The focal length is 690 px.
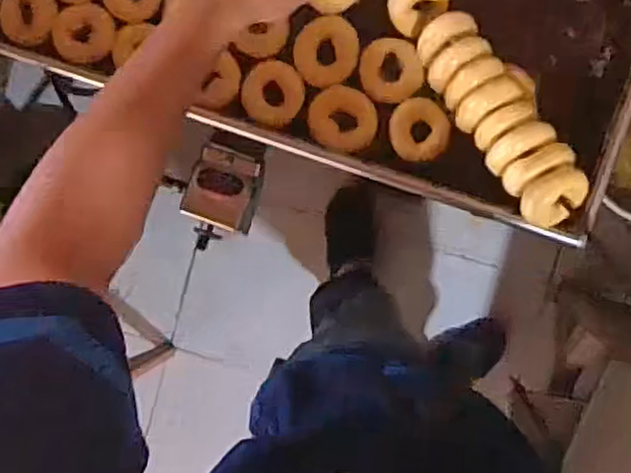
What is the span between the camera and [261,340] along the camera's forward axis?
171.7 cm

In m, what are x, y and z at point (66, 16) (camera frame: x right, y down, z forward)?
(-0.296, -0.262, 0.819)

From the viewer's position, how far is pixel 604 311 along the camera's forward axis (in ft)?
4.264

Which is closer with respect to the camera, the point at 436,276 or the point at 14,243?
the point at 14,243

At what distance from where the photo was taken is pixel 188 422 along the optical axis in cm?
169.8

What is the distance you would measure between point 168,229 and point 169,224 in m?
0.012

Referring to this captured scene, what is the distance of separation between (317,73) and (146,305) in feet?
3.242

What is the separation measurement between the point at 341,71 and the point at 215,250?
36.92 inches

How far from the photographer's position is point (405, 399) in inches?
24.42

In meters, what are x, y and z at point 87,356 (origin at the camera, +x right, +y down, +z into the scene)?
(-0.122, 0.064, 0.369)

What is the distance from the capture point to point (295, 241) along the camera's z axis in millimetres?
2113

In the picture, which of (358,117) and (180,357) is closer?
(358,117)

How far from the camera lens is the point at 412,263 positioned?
1.603 metres

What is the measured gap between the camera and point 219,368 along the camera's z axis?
1707mm

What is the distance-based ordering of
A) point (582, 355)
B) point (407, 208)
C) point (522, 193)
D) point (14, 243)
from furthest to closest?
1. point (407, 208)
2. point (582, 355)
3. point (522, 193)
4. point (14, 243)

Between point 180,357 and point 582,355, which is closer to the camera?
point 582,355

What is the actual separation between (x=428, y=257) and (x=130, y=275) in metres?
0.692

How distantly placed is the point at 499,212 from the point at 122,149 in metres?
0.398

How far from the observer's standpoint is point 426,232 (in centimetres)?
158.7

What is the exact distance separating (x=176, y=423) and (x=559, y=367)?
2.984 feet

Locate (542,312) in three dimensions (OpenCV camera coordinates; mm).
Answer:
(527, 175, 1578)

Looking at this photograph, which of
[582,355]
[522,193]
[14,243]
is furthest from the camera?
[582,355]

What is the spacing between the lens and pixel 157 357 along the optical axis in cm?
166.0
